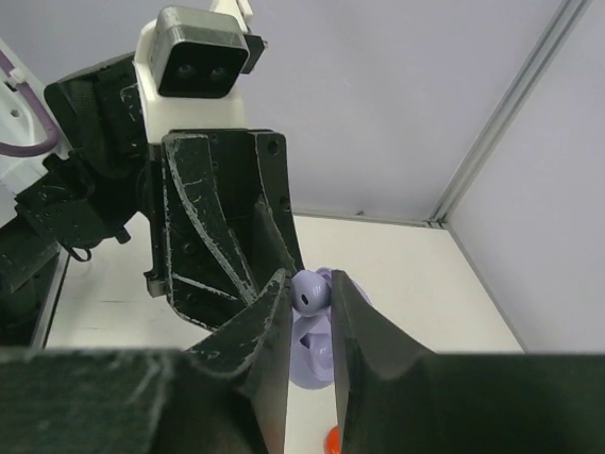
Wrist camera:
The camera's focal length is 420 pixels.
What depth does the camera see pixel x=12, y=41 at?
57.5 cm
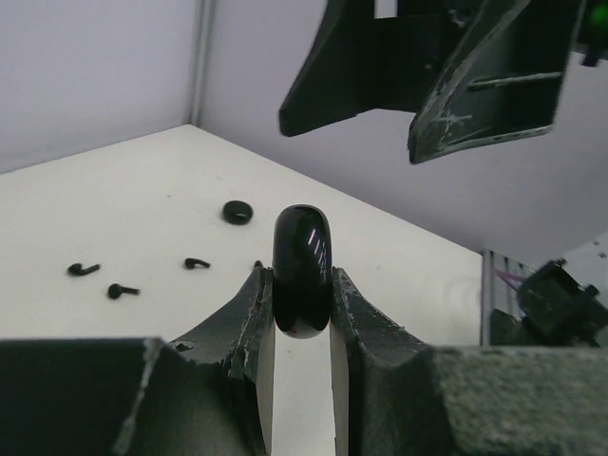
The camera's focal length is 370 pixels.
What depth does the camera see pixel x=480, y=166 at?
69.9 cm
